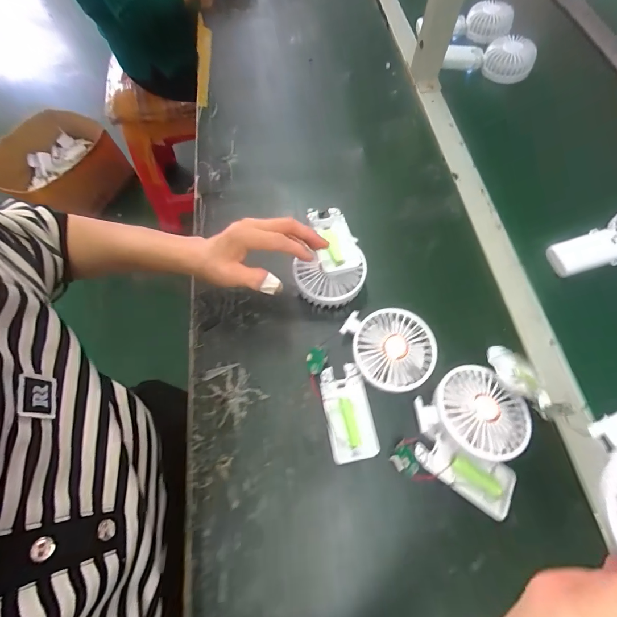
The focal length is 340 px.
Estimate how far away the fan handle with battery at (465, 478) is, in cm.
33.6
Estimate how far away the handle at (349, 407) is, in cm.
36.6
